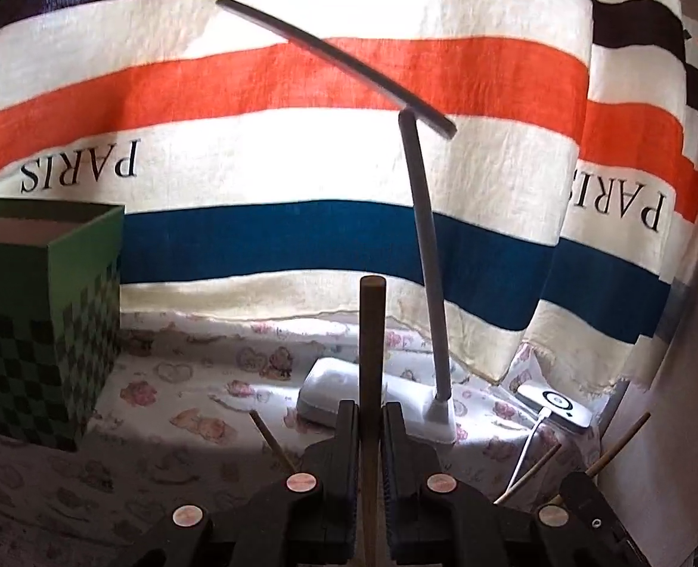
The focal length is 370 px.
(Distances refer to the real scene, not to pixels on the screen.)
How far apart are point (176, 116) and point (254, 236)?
0.131m

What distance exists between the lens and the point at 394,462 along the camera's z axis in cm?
8.5

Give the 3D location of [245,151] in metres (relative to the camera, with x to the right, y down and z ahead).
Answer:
(-0.085, -0.109, 0.278)

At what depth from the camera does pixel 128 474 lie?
20.2 cm

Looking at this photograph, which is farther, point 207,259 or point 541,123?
point 207,259

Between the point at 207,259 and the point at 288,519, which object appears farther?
the point at 207,259

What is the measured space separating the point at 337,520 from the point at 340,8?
0.324 m

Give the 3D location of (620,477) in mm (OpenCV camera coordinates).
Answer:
(322, 222, 300)

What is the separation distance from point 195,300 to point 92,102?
20.2 centimetres

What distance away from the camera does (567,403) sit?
35.3cm

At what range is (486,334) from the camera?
0.818 ft

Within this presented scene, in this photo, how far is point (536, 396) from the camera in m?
0.362

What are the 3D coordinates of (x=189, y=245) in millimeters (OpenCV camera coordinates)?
(-137, -35, 294)

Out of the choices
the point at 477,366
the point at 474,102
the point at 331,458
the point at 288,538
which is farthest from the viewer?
the point at 477,366

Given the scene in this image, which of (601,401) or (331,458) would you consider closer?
(331,458)

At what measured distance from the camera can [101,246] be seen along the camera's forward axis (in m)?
0.209

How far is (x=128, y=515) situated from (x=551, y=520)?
0.302 metres

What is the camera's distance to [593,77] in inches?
9.75

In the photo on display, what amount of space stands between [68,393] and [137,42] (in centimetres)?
25.8

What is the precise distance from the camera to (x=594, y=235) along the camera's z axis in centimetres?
27.3

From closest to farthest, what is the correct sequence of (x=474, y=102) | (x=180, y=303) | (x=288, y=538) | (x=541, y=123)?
(x=288, y=538) → (x=541, y=123) → (x=474, y=102) → (x=180, y=303)

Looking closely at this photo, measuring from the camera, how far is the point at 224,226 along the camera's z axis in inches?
11.56

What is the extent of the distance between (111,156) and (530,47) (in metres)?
0.338
